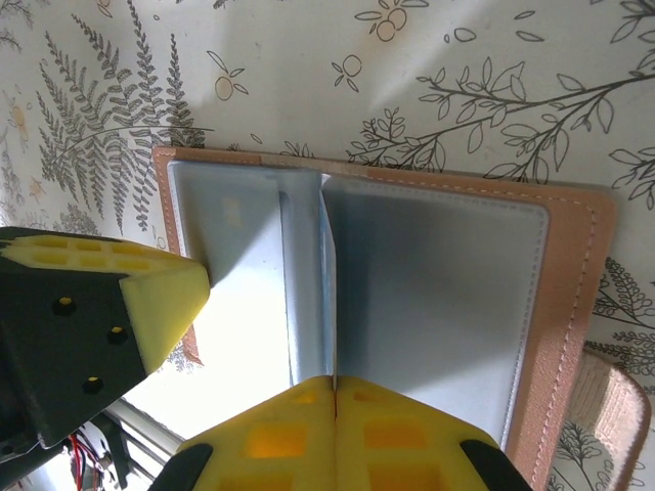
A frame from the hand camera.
Prompt: Where along the depth axis is the thin sheet at pixel (x=329, y=276), counting from the camera? In inches, please. Roughly is fine. Leave out the unit.
Response: 5

Prompt: Estimate how far from the lens the holder at pixel (x=568, y=307) is. In inches, please. Roughly is fine. Leave out the unit.
Response: 4

Prompt: What is the true 3D distance from the holder at pixel (x=568, y=307) to the thin sheet at pixel (x=329, y=276)? In inches, please. Roughly is fine. Leave out the unit.
Response: 3

Prompt: what depth is point (x=96, y=470) at
In inches, please. Roughly is fine. Leave out the unit.
Response: 14

Prompt: Which is at a greater distance from the camera, point (x=105, y=194) or point (x=365, y=183)?
Response: point (x=105, y=194)

Prompt: I'd like to know the distance between point (x=439, y=348) and point (x=365, y=183). In inches, please. Roughly is fine. Leave out the unit.
Response: 2

Prompt: What is the distance between point (x=569, y=310) and point (x=96, y=470), measured point to point? In inches, please. Roughly is fine. Leave out the unit.
Response: 16

Prompt: Compute the depth of point (x=321, y=68) in camera coordinates. In inches, please. Roughly is fine. Leave out the unit.
Response: 5

